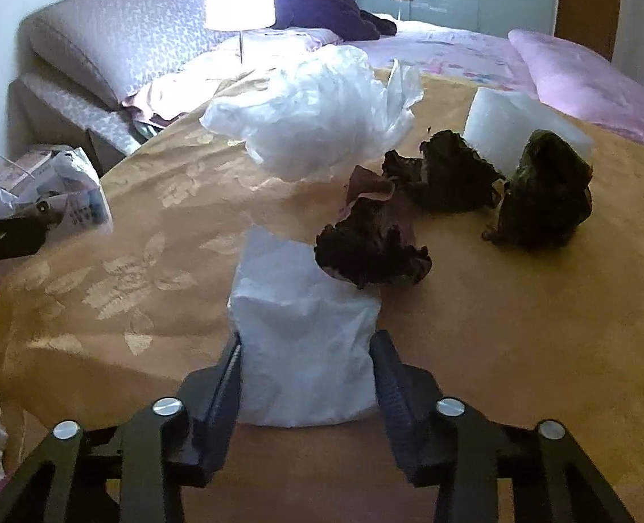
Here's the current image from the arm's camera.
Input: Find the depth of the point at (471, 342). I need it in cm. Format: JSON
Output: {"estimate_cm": 13.3}
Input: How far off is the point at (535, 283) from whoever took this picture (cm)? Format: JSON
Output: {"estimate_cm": 15.3}
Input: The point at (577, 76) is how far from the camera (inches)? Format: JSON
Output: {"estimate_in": 24.3}
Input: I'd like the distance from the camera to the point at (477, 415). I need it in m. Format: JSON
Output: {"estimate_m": 0.072}
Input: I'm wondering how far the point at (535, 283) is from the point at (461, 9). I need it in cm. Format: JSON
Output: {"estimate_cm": 359.2}
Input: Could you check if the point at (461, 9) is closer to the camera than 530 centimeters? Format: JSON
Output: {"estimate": true}
